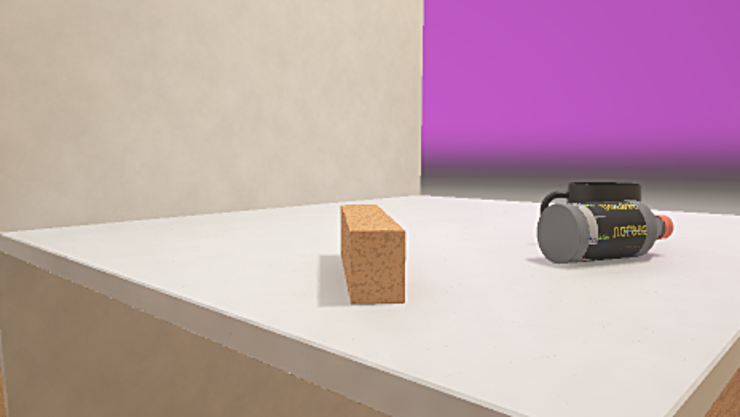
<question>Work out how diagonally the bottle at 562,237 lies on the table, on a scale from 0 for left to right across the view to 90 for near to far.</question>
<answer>23 degrees.</answer>
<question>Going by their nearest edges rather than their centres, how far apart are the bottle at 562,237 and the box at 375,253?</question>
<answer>0.184 m.</answer>
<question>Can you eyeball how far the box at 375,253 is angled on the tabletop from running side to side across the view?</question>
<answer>85 degrees.</answer>
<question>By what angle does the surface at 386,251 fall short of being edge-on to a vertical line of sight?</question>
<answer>0 degrees.</answer>
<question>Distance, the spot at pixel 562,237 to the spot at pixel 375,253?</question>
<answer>0.267 m.</answer>
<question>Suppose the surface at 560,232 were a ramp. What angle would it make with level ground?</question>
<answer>90 degrees.</answer>
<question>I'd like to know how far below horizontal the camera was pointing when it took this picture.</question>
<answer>6 degrees.</answer>
